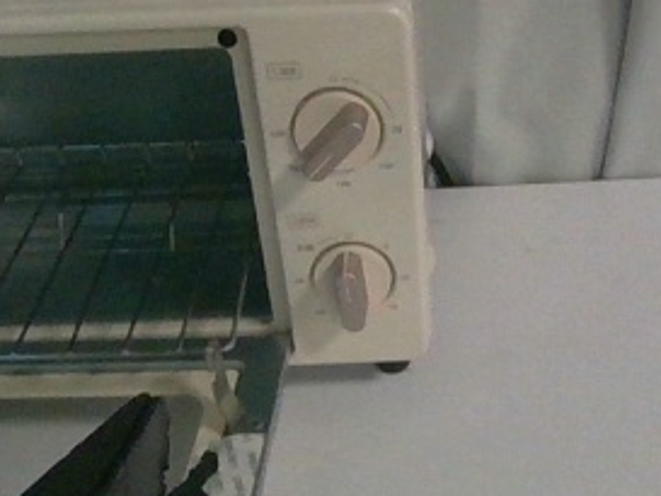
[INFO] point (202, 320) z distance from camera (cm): 46.2
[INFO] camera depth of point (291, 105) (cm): 38.5
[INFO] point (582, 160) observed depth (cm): 61.2
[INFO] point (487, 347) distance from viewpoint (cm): 50.2
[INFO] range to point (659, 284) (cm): 53.2
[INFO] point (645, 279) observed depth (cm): 53.7
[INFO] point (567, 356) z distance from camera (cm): 49.0
